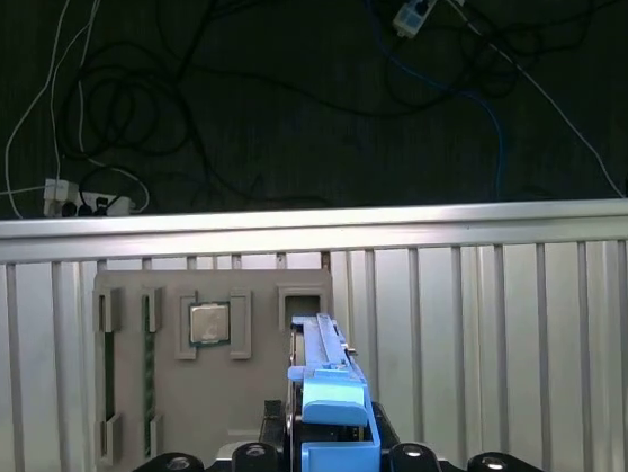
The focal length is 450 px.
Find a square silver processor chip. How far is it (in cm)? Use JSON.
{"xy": [208, 317], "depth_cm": 37.2}
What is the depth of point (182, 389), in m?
0.39
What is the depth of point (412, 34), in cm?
124.3
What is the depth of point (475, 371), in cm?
40.9
